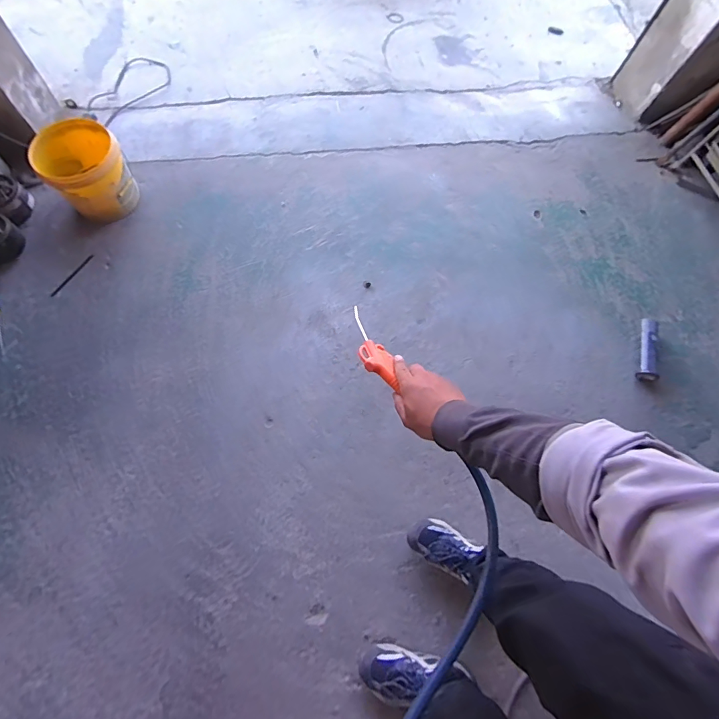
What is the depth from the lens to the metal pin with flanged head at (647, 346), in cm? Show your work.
Opposite edges: (647, 318), (647, 382)
Real size across the line of sight ≈ 20.7 cm
Size in pixels = 382 - 318 = 64 px
Focal length ≈ 410 px
Distance from the camera = focal length * real size / size in pixels = 410 * 20.7 / 64 = 132.6 cm
